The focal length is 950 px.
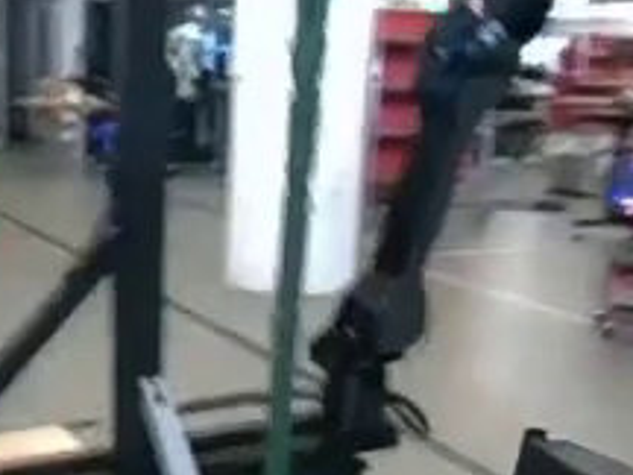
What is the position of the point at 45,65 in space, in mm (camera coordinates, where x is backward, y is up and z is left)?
(-5409, 1002, 1572)

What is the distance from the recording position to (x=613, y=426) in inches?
139.74

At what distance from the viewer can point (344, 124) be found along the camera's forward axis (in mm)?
4826

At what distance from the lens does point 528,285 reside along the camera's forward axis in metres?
5.461

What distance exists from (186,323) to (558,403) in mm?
1609

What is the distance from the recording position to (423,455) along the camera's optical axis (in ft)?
10.323

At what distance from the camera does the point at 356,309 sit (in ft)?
2.974

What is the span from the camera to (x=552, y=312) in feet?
16.427

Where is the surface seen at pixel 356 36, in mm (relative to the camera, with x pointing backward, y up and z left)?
(-4725, 942, -156)

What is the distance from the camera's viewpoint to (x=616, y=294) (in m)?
4.774

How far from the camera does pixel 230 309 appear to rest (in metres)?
4.613

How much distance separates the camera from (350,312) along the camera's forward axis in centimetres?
91.4

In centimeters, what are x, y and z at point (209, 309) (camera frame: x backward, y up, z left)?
(-458.5, -34.7, 52.4)
